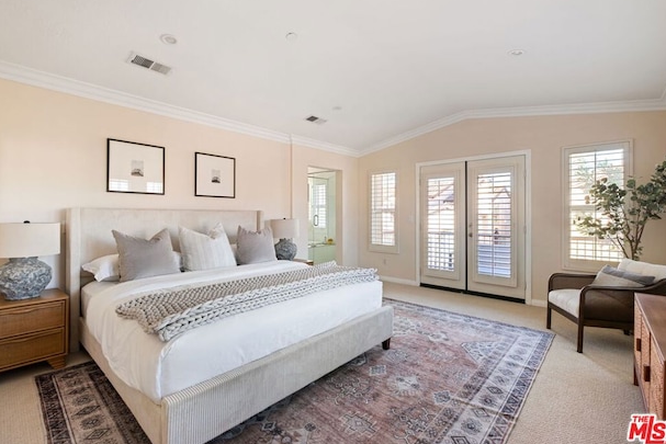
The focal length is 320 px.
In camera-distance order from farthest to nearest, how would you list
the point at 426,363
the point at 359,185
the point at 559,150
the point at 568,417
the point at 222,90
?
the point at 359,185 > the point at 559,150 > the point at 222,90 > the point at 426,363 > the point at 568,417

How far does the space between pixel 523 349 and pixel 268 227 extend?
3.45 m

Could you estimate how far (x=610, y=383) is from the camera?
2445 mm

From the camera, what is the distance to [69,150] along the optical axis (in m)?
3.05

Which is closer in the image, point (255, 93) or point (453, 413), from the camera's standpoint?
point (453, 413)

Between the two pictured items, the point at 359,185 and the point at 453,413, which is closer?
the point at 453,413

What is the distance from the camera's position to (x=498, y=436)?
6.14 ft

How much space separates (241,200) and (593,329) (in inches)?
179

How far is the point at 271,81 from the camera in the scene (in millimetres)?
3495

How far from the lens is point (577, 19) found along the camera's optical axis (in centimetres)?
245

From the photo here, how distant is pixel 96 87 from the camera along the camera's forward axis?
3.14 m

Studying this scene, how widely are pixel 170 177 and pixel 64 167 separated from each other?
3.29ft

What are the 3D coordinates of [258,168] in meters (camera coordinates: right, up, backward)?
(-1.12, 0.81, -4.76)

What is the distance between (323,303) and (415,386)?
0.93 meters

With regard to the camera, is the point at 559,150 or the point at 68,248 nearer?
the point at 68,248

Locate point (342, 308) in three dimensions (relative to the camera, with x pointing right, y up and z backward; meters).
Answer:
(0.08, -0.68, -2.52)

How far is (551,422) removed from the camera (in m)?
2.00

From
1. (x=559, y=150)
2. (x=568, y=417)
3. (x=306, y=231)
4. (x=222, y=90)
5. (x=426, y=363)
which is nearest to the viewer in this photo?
(x=568, y=417)

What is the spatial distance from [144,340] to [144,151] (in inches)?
103

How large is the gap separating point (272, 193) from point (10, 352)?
3294 mm

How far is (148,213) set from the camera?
3466mm

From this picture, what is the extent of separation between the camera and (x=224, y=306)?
1871 millimetres

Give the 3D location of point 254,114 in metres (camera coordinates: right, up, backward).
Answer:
(-1.06, 1.45, -4.25)
